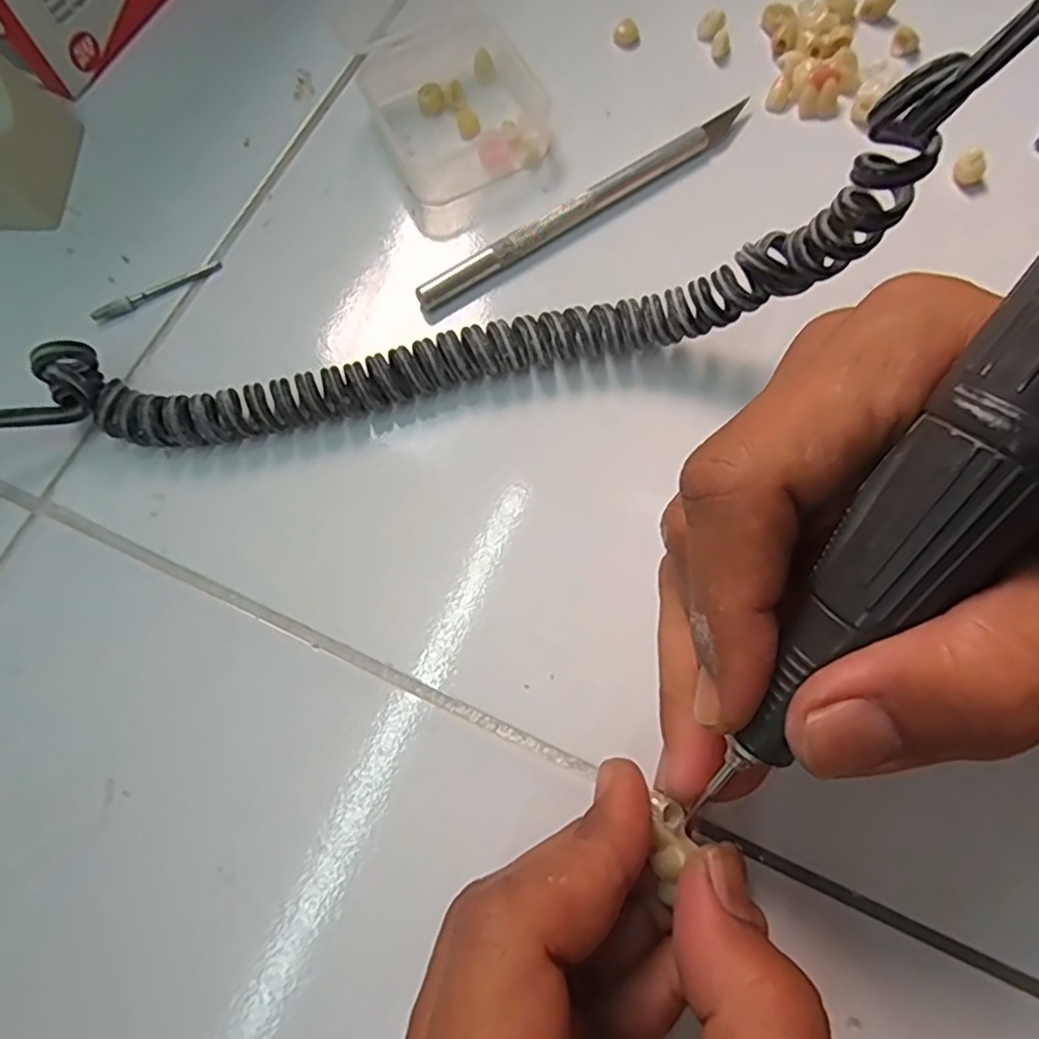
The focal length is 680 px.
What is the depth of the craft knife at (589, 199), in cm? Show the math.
Opposite edges: (418, 304), (740, 114)
Physical size across the view ≈ 12.6 cm
Size in the image = √((740 − 418)² + (304 − 114)²) = 374 px
Depth = focal length × physical size ÷ size in the image = 680 × 12.6 ÷ 374 = 22.9 cm
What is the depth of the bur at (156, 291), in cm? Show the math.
Opposite edges: (92, 319), (222, 263)
Physical size across the view ≈ 4.7 cm
Size in the image = √((222 − 92)² + (319 − 263)²) = 142 px
Depth = focal length × physical size ÷ size in the image = 680 × 4.7 ÷ 142 = 22.5 cm
